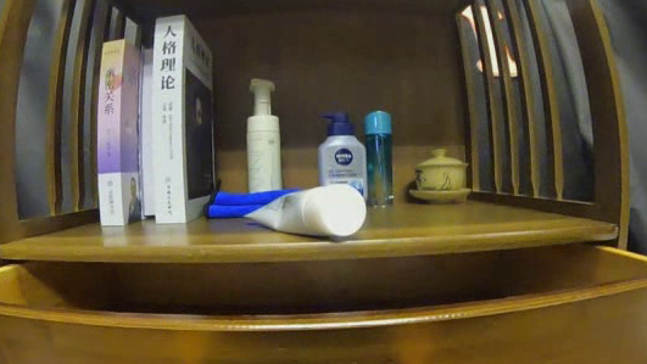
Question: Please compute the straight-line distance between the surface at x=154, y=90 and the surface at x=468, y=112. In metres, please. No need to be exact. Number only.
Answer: 0.46

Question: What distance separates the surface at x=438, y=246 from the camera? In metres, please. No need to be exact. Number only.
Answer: 0.27

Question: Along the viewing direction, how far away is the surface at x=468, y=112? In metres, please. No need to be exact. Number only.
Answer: 0.60

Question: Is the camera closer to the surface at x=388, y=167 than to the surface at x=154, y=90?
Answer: No.

